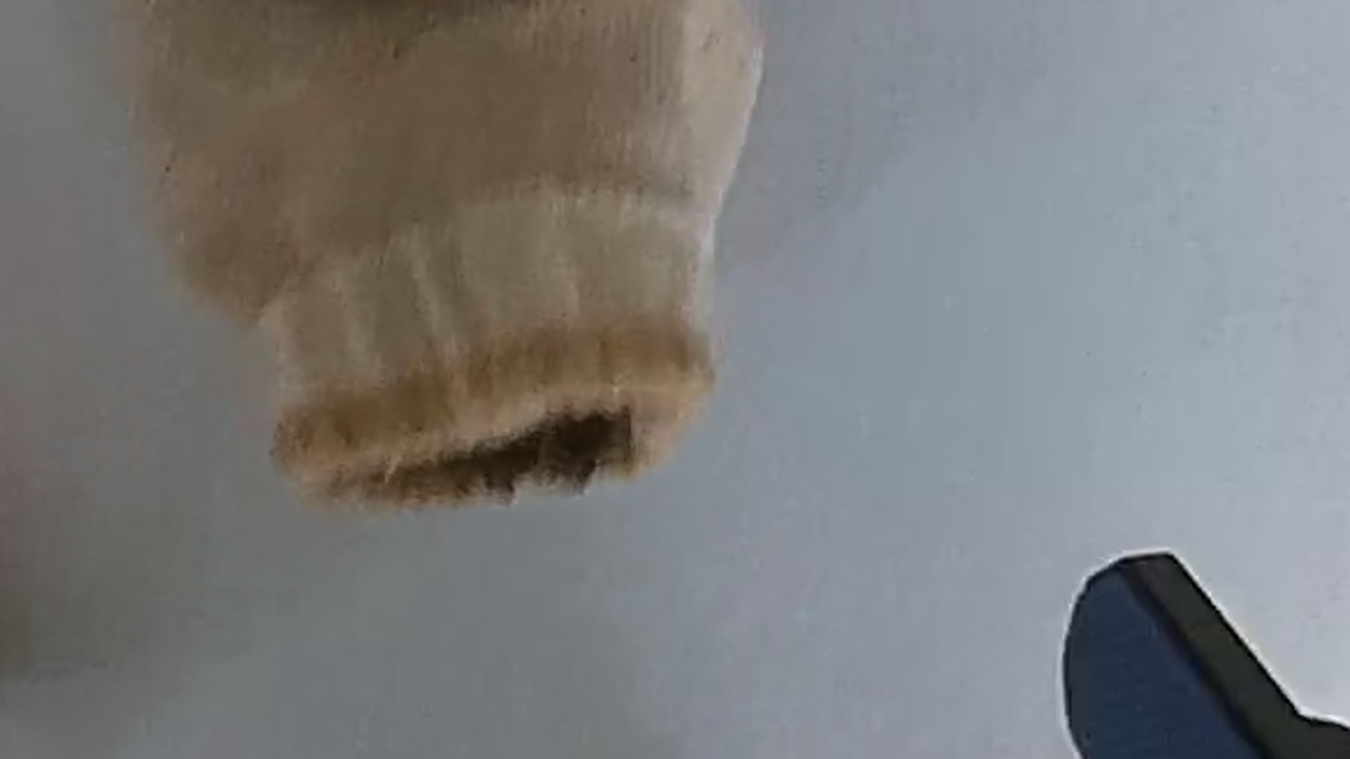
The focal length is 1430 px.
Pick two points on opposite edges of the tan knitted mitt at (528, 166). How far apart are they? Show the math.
Real size ≈ 6.0 cm
Opposite edges: (159, 182), (739, 157)
Size in the image = √((739 − 159)² + (182 − 157)²) = 581 px
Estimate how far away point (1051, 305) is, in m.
0.168
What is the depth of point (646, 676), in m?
0.180
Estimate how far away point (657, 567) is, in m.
0.178
